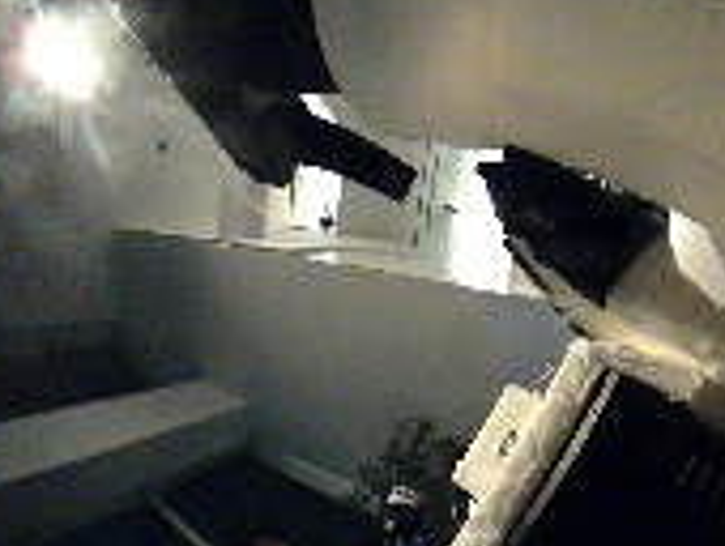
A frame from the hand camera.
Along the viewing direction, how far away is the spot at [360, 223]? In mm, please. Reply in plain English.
The spot at [360, 223] has a depth from the camera of 3430 millimeters.
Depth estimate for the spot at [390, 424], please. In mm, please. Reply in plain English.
The depth of the spot at [390, 424] is 1910 millimeters.
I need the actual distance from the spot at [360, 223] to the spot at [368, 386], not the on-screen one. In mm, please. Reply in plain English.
The segment joining the spot at [360, 223] and the spot at [368, 386] has a length of 1889 millimeters.
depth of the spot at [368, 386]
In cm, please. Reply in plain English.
Along the camera's viewing axis, the spot at [368, 386] is 197.6 centimeters out.
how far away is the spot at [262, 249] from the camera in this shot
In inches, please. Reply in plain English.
Relative to the camera, the spot at [262, 249] sits at a depth of 94.9 inches.
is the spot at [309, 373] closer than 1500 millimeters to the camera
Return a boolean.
False
